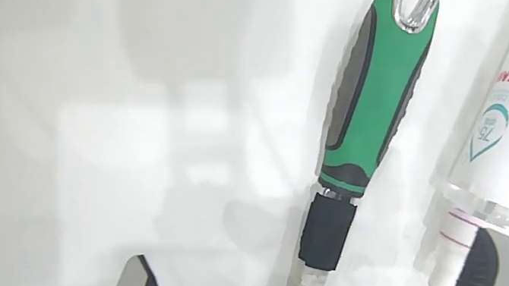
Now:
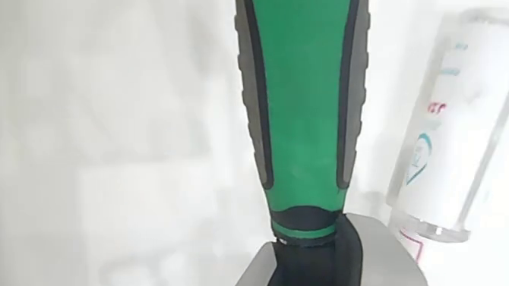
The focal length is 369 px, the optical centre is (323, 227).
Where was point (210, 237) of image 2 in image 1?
[224, 205]
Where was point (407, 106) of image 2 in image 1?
[469, 76]
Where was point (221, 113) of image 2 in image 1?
[258, 55]
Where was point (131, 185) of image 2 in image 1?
[129, 132]
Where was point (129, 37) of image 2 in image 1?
out of view
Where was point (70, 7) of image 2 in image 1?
out of view
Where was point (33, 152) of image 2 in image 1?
[1, 78]
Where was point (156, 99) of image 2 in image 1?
[178, 27]
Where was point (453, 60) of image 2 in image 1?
out of view
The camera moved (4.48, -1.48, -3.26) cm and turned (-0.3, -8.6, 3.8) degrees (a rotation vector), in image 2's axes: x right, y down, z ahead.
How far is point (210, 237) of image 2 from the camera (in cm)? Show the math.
In image 1: (224, 205)
Lens distortion: small
With the camera's turn undone = (224, 205) rotated by (0.3, 8.6, -3.8) degrees = (280, 208)
Shift in x = 280 - 210 = 70 px
Pixels from centre = 280 - 323 = -43 px
Depth = (focal length * move right - pixels from centre * move ahead) / shift = (369 * 4.48 - (-43) * (-3.26)) / 70 = (1653.12 - 140.18) / 70 = 1512.94 / 70 = 21.6 cm
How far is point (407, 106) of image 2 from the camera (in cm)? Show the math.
In image 1: (469, 76)
Lens distortion: too large to triangulate
Depth: about 19.0 cm
